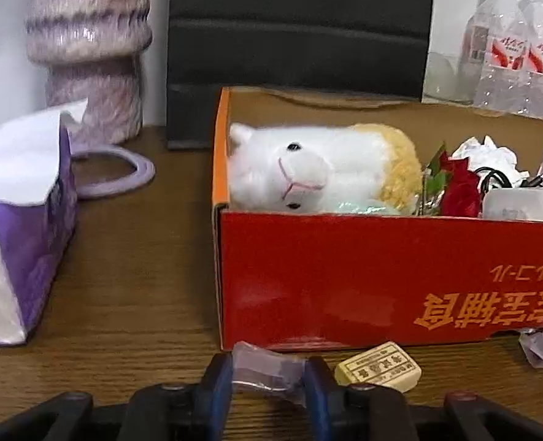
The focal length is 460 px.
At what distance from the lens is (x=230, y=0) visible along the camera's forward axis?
0.39m

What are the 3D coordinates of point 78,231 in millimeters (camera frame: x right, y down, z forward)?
(-130, 6, 291)

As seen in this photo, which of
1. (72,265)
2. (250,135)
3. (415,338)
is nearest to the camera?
(415,338)

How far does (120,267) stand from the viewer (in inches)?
10.09

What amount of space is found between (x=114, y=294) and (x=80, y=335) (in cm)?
3.5

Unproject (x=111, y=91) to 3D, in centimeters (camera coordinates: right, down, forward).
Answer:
(-15.9, -13.2, 42.9)

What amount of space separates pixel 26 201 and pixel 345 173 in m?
0.15

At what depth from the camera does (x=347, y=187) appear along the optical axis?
0.22m

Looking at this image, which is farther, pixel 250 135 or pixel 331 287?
pixel 250 135

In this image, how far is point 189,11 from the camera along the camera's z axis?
392 mm

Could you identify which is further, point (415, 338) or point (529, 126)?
point (529, 126)

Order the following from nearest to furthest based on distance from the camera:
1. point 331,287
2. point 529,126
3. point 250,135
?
point 331,287, point 250,135, point 529,126

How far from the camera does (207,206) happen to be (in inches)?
13.05

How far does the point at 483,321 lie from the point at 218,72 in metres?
0.33

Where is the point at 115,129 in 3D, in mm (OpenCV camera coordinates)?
(-159, -95, 445)

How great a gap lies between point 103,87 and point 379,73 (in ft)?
0.90

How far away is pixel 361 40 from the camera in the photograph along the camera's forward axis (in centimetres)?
41.7

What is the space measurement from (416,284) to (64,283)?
186 millimetres

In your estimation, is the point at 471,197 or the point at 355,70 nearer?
the point at 471,197

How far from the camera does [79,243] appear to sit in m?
0.28

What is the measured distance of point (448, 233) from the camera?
0.560ft

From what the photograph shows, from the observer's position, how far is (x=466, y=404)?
0.09m

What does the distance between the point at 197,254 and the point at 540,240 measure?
0.618ft
